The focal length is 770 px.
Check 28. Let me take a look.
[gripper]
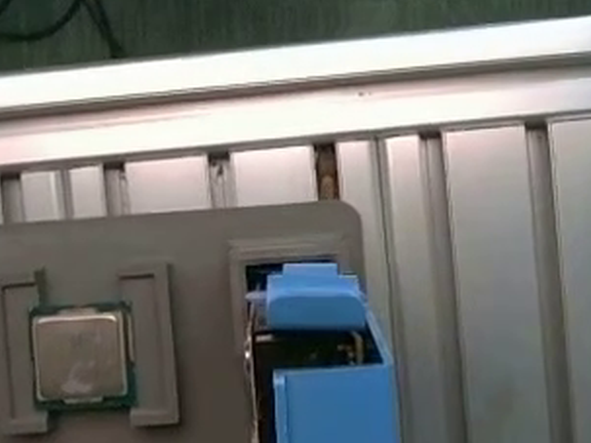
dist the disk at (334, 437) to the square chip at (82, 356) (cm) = 16.0
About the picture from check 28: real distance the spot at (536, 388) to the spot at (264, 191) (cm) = 12.8
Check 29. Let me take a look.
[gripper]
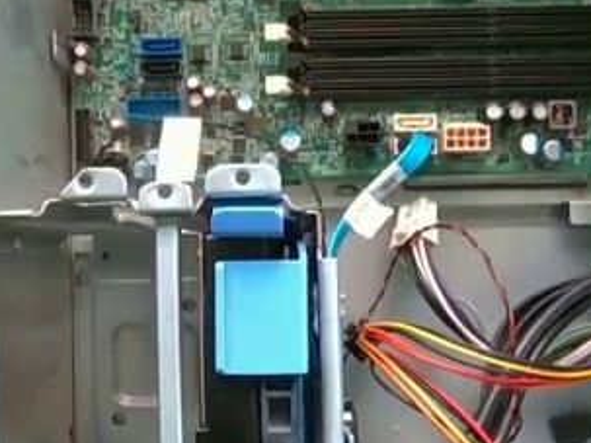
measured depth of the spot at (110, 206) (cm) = 18.2
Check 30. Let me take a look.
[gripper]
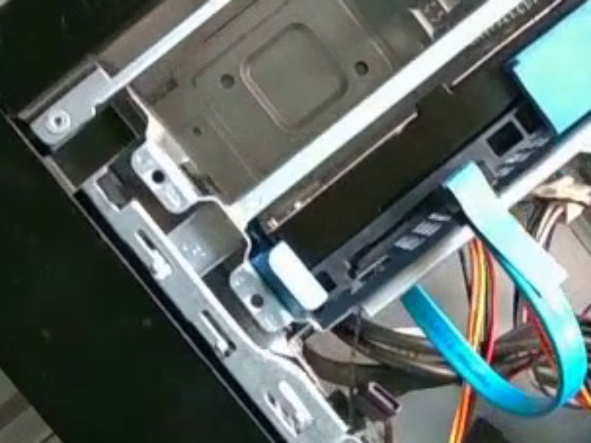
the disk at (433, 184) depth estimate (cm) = 18.3
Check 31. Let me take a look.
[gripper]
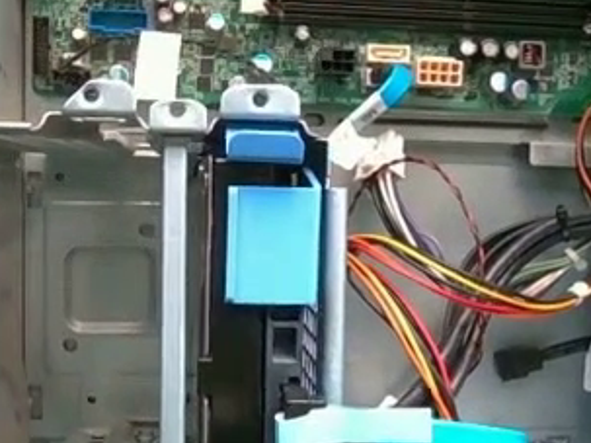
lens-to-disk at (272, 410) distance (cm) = 17.6
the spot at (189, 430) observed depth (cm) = 17.7
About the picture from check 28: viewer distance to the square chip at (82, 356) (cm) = 26.9
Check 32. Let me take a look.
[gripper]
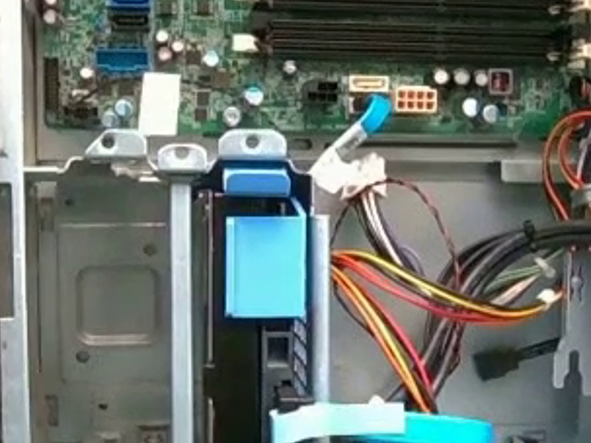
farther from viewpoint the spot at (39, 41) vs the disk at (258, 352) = spot at (39, 41)
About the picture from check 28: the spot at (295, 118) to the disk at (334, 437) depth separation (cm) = 16.0
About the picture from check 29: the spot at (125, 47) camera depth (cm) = 31.7
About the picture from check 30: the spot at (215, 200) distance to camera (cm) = 17.7
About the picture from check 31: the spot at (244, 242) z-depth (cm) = 17.0
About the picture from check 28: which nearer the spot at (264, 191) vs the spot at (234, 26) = spot at (264, 191)
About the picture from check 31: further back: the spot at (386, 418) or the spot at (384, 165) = spot at (384, 165)
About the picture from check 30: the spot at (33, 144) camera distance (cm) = 16.1
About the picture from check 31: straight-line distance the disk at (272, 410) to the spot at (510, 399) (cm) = 20.0
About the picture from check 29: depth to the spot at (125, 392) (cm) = 32.6
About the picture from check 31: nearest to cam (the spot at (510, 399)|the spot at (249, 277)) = spot at (249, 277)
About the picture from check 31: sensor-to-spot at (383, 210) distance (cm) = 30.7
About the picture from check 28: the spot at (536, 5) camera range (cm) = 113.5
